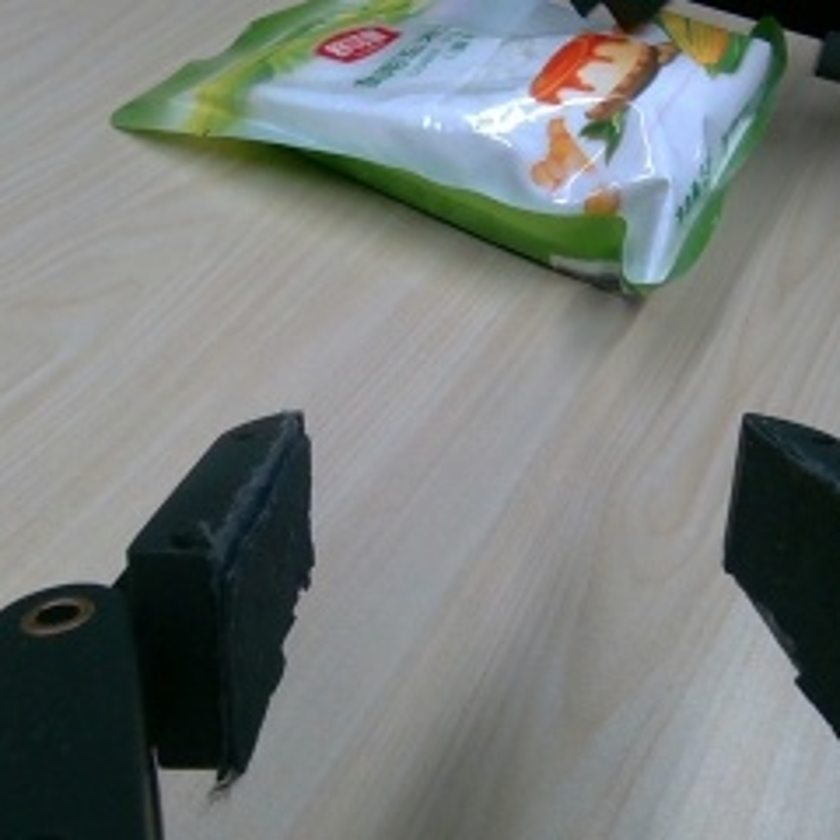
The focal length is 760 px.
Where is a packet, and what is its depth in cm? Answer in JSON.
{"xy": [561, 131], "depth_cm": 22.0}
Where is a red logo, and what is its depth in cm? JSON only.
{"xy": [348, 43], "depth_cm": 26.9}
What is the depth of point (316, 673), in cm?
15.4
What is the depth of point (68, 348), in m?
0.20
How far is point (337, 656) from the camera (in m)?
0.16
